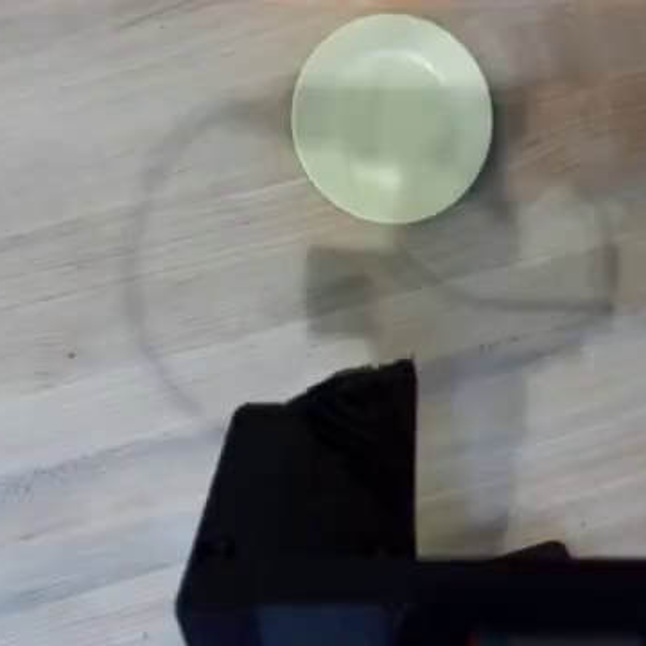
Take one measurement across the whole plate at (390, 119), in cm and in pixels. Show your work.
Actual span ≈ 11.5 cm
Edges: (291, 119), (492, 119)
Apparent span = 492 − 291 = 201 px
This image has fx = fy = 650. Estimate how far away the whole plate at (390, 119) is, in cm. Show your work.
Distance from the camera = focal length × actual span ÷ apparent span = 650 × 11.5 ÷ 201 = 37.2 cm
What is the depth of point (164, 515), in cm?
42.4
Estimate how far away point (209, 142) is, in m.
0.38
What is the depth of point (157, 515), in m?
0.42
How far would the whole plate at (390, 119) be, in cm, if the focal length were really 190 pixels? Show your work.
Distance from the camera = focal length × actual span ÷ apparent span = 190 × 11.5 ÷ 201 = 10.9 cm
